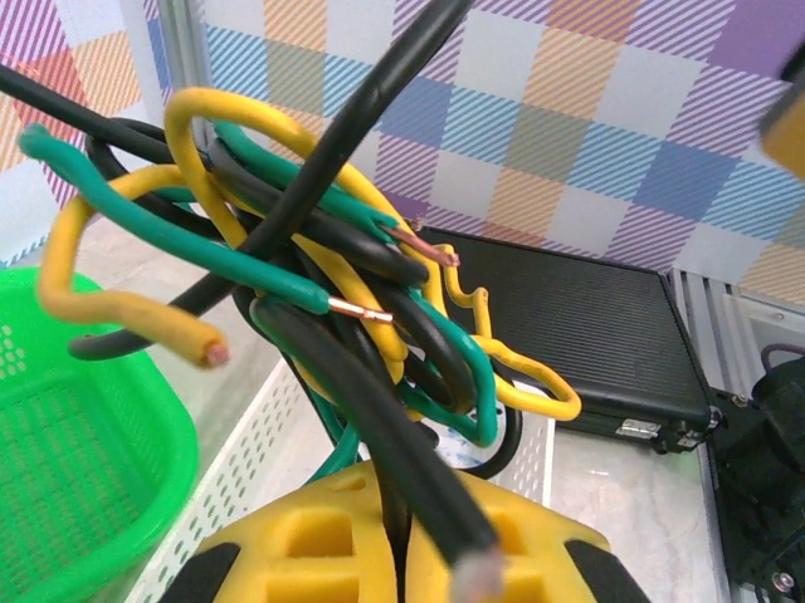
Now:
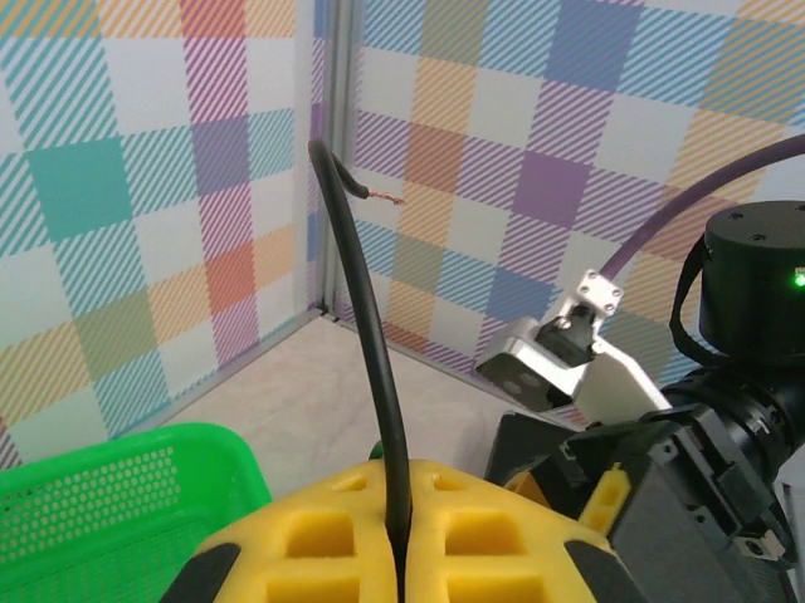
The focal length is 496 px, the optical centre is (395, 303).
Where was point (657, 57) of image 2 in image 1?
out of view
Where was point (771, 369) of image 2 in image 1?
moved
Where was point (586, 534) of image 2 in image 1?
on the gripper
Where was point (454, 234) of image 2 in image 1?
[334, 32]
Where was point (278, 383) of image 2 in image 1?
hidden
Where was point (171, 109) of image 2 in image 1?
out of view
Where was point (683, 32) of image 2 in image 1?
out of view
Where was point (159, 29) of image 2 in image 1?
out of view
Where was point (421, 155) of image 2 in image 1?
out of view
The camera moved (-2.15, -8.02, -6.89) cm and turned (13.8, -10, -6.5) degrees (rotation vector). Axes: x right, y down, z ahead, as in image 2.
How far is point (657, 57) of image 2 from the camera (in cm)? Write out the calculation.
Match in image 1: out of view, so can't triangulate
Estimated depth ≈ 54.2 cm
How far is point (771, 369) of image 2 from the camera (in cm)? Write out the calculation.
Match in image 1: it moved, so can't triangulate
Estimated depth ≈ 22.4 cm
